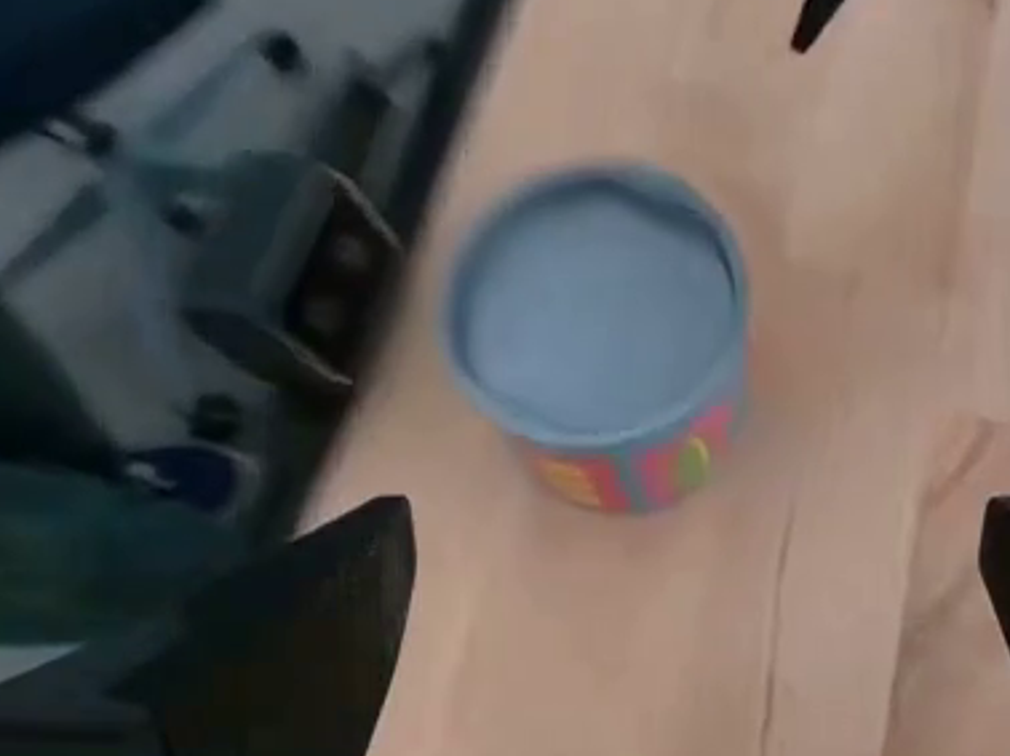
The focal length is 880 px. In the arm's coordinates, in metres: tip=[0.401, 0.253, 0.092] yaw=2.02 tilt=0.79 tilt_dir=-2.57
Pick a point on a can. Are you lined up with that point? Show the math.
Can: pixel (597, 295)
Going straight down, the gripper lands at: (731, 642)
Gap right in the picture ≈ -0.025 m
Gap up in the picture ≈ 0.064 m
Picture right, in the arm's axes = (cos(yaw), sin(yaw)) = (cos(2.02), sin(2.02)) = (-0.434, 0.901)
Picture up, in the arm's axes = (-sin(yaw), cos(yaw)) = (-0.901, -0.434)
Move = gap right × picture right + gap up × picture up = -0.025 × (-0.434, 0.901) + 0.064 × (-0.901, -0.434) = (-0.047, -0.050) m
Goal = tip + move = (0.401, 0.253) + (-0.047, -0.050) = (0.354, 0.203) m
Distance to move = √((-0.047)² + (-0.050)²) = 0.069 m
Lined up (within 0.02 m)? 0.069 ≥ 0.02, so no
